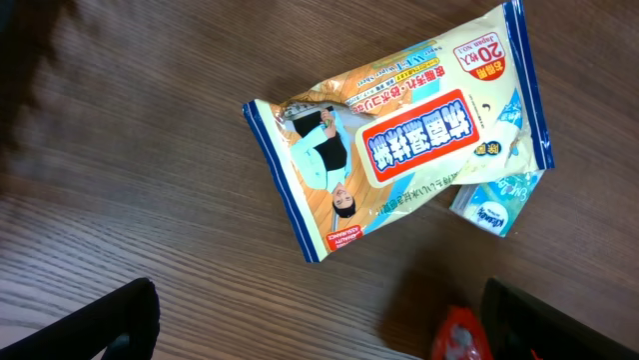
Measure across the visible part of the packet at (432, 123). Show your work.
Actual span ~ 21.7 cm
Endpoints: (276, 184), (536, 83)
Span in pixels = sqrt((536 - 276)**2 + (184 - 83)**2) = 279 px
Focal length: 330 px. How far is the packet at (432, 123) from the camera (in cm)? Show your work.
Distance from the camera = focal length * actual span / span in pixels = 330 * 21.7 / 279 = 25.7 cm
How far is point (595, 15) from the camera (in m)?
0.282
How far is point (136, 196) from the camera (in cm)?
25.9
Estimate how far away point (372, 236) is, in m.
0.299
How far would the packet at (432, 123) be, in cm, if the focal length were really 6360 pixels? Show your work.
Distance from the camera = focal length * actual span / span in pixels = 6360 * 21.7 / 279 = 494.7 cm
